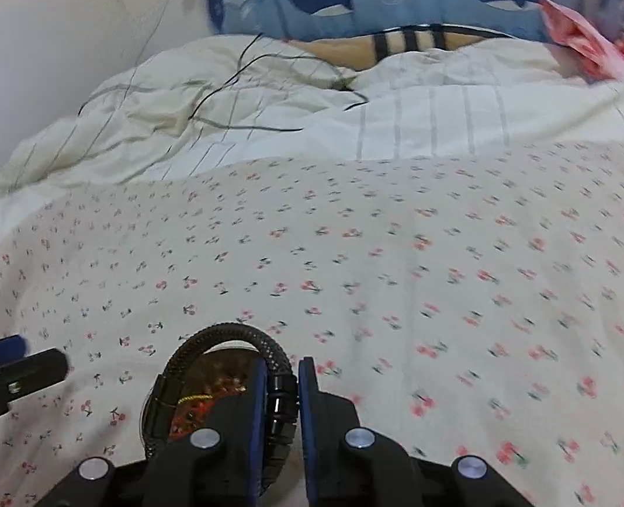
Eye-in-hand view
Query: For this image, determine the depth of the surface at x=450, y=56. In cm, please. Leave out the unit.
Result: 66.6
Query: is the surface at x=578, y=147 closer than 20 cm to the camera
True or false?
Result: false
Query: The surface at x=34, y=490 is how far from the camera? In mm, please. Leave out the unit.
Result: 177
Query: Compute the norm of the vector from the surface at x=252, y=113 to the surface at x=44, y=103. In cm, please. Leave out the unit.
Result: 54.9
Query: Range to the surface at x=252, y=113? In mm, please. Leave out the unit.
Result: 699
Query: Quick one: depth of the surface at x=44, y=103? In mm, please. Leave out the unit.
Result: 659
